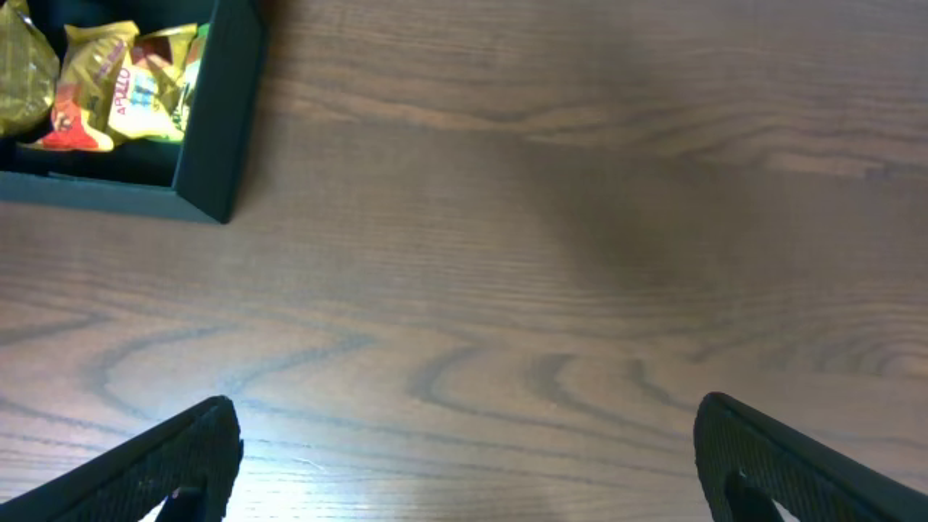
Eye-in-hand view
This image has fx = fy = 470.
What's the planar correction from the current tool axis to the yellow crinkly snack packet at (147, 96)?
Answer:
23.2 cm to the left and 3.8 cm up
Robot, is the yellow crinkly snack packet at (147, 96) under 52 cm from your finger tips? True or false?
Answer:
true
